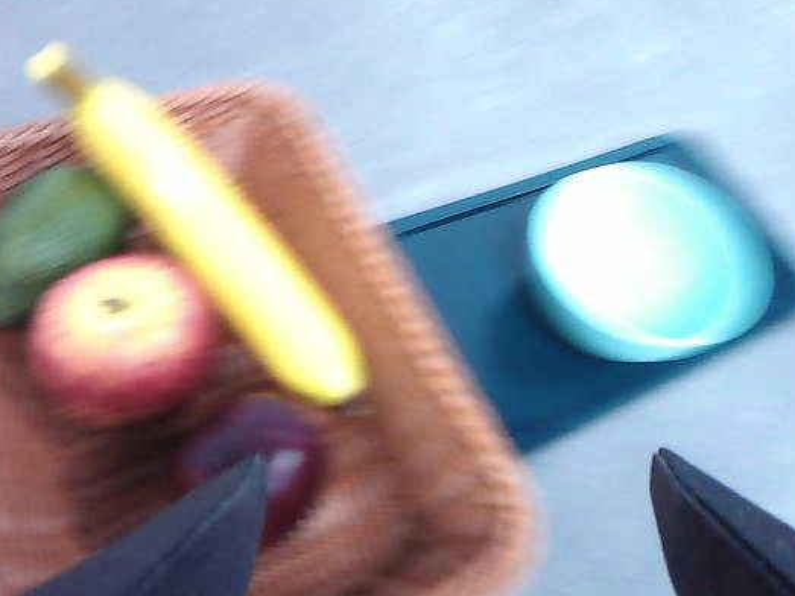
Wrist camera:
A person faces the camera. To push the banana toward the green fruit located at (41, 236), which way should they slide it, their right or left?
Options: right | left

right

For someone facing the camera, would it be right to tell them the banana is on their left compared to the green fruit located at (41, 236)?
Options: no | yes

yes

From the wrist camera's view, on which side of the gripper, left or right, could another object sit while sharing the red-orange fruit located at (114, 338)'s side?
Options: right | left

left

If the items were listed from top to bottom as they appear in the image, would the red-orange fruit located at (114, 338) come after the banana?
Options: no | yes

yes

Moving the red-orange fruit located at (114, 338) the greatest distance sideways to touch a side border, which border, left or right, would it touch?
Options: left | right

right

